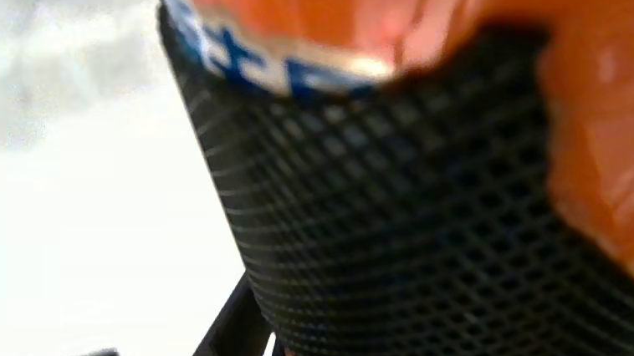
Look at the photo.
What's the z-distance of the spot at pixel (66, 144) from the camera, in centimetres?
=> 43.6 centimetres.
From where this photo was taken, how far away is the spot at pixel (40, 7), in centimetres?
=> 37.7 centimetres.
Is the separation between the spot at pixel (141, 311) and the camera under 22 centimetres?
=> No.
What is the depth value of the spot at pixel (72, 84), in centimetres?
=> 41.0 centimetres.
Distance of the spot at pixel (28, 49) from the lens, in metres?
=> 0.393 metres.
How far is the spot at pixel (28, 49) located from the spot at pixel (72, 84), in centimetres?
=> 3.2 centimetres.
